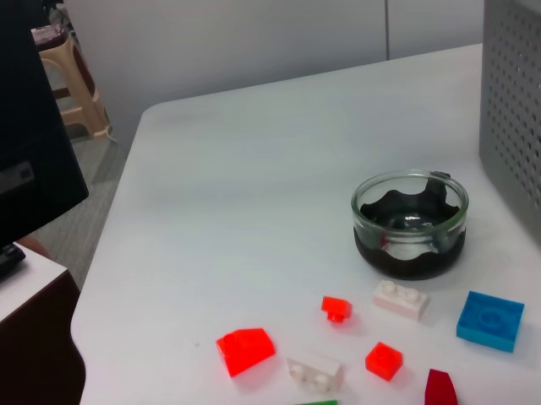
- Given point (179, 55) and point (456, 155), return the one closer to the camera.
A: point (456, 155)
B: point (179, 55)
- A
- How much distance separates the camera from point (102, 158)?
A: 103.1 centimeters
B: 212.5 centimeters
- B
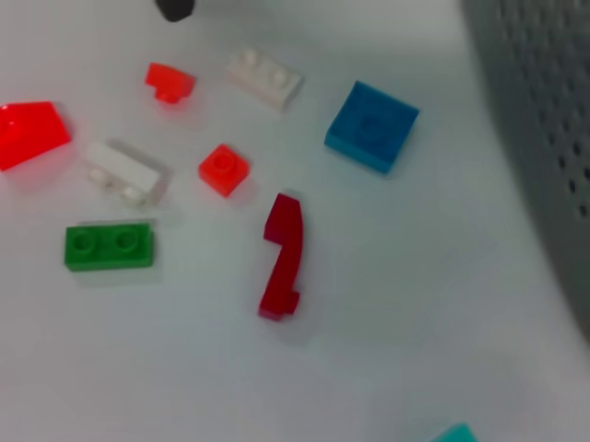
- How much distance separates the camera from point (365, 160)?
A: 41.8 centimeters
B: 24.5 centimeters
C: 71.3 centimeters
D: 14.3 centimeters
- B
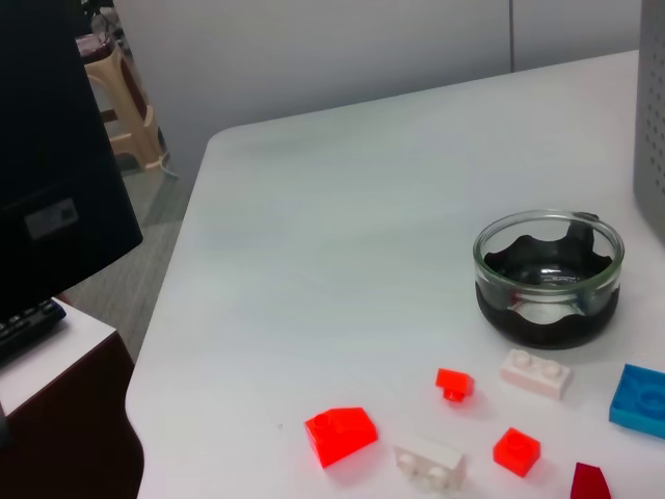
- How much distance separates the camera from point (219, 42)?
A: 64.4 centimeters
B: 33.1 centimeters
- A
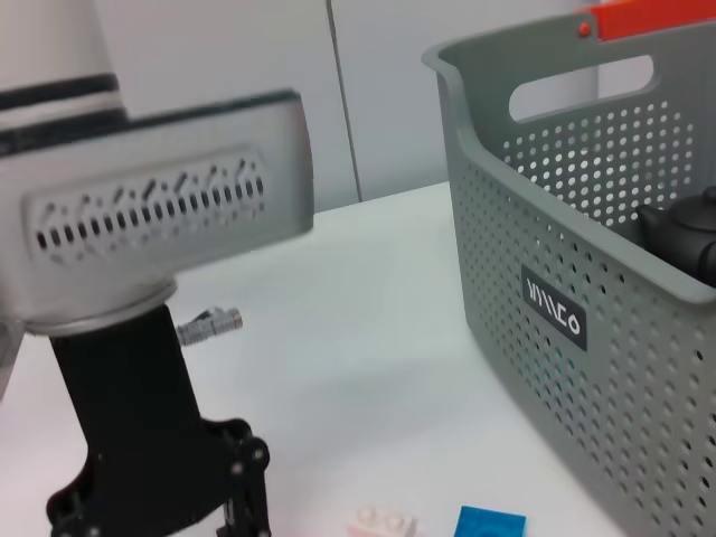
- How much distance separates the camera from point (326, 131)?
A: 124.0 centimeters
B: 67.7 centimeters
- B
